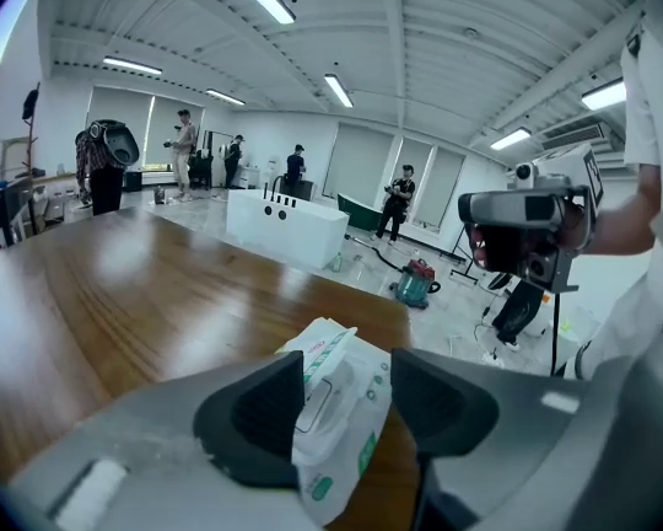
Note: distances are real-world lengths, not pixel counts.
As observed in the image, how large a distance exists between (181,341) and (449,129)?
16.438 feet

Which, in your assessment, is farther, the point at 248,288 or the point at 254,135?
the point at 254,135

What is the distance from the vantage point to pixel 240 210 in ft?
7.15

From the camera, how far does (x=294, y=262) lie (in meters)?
2.12

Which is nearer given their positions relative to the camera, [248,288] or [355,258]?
[248,288]

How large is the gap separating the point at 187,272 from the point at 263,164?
5.84 meters

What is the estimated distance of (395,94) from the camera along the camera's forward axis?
2501 mm

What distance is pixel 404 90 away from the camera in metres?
2.20

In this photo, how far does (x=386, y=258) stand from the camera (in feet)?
9.50

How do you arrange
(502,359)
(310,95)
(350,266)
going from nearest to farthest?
(502,359), (350,266), (310,95)

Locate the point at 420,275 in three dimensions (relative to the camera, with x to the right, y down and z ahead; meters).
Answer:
(0.834, 0.103, 1.631)

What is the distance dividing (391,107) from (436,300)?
3872mm

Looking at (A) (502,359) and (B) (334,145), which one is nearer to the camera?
(A) (502,359)

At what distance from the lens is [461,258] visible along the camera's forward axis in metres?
3.94

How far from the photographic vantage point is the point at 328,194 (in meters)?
4.86

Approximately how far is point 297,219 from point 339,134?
3.63m

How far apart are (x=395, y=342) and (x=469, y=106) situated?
3888 mm

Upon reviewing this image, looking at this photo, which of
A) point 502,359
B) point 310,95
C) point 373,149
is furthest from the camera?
point 373,149

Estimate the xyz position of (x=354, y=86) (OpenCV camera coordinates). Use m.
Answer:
(0.386, -3.367, 2.625)

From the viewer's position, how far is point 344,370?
15.5 cm

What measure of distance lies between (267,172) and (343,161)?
2.30 metres

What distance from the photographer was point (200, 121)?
13.144ft

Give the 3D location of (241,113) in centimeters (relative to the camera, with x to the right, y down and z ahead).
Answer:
(-290.6, -472.2, 451.6)
